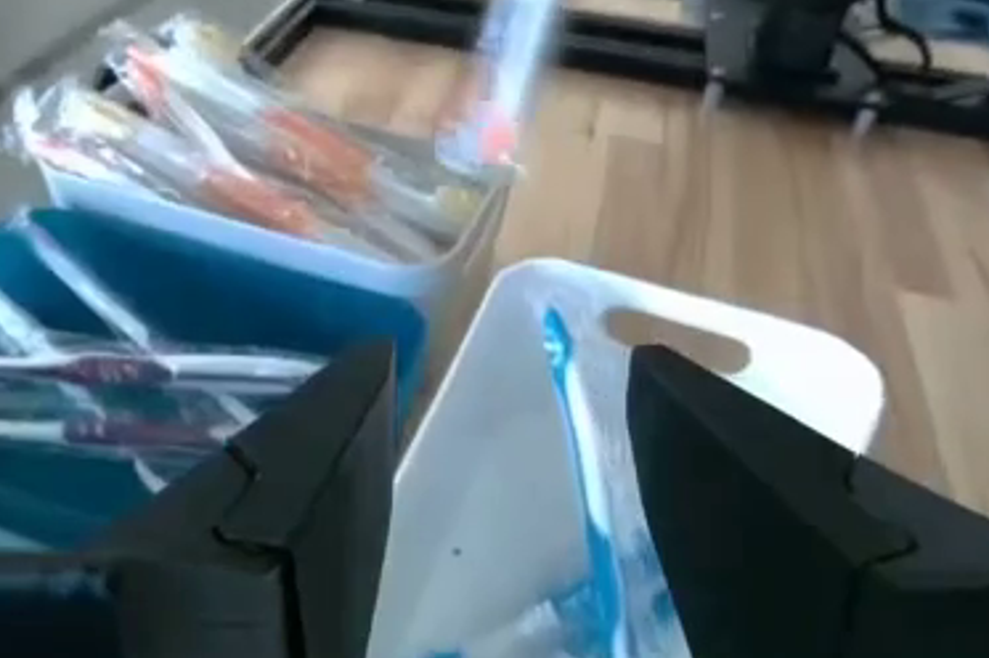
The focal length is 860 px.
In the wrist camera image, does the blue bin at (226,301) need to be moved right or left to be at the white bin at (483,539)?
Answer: right
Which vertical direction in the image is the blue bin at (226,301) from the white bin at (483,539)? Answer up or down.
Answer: up
